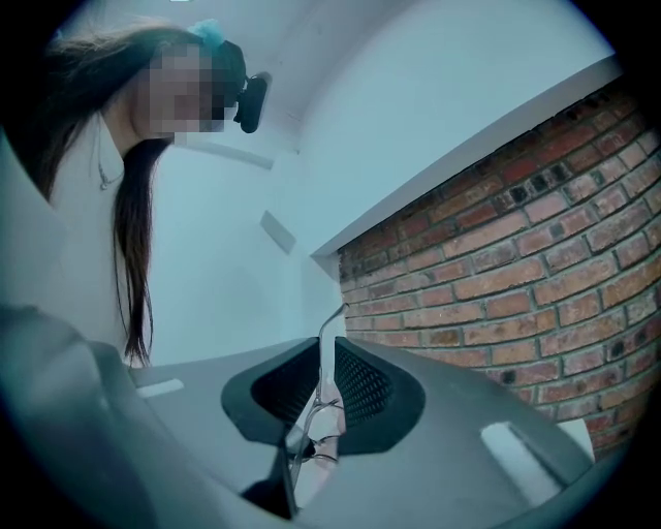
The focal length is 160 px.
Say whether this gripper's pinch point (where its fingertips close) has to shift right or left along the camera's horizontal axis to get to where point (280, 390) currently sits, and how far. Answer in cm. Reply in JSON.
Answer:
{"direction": "left", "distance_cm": 1.9}

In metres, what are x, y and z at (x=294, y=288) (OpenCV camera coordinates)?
(-0.173, 0.124, 0.713)

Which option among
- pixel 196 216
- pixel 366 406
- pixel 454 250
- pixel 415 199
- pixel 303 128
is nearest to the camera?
pixel 366 406

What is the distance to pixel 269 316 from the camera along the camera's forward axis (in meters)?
0.66

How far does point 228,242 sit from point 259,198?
318 millimetres

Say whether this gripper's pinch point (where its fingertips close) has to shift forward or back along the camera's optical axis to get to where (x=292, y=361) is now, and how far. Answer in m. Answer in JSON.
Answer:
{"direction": "back", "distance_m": 0.033}

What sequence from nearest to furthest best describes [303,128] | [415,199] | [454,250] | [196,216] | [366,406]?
[366,406] → [454,250] → [415,199] → [196,216] → [303,128]

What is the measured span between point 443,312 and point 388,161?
476 mm

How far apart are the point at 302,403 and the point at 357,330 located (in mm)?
621

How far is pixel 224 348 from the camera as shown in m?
0.52

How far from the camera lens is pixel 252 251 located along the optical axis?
71.3cm

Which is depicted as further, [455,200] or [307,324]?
[307,324]

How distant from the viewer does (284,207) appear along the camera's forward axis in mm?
787

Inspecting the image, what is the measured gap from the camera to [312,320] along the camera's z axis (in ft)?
2.19

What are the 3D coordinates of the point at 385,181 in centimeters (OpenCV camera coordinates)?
(16.2, -24.3, 42.4)

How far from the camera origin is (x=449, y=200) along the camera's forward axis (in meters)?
0.40

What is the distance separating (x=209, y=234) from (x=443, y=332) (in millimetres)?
981

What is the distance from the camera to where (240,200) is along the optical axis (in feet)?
2.45

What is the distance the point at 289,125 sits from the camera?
45.94 inches

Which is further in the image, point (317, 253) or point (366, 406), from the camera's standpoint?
point (317, 253)

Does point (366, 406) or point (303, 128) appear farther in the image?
point (303, 128)

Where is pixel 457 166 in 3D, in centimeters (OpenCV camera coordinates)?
(35.2, -26.8, 32.8)

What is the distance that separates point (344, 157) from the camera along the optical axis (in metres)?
0.60

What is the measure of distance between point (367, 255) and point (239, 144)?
3.565 ft

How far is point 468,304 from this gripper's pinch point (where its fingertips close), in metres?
0.43

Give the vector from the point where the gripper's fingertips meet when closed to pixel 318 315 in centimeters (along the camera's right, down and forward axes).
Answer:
(-5.3, 19.0, 58.2)

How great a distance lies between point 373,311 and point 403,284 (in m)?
0.17
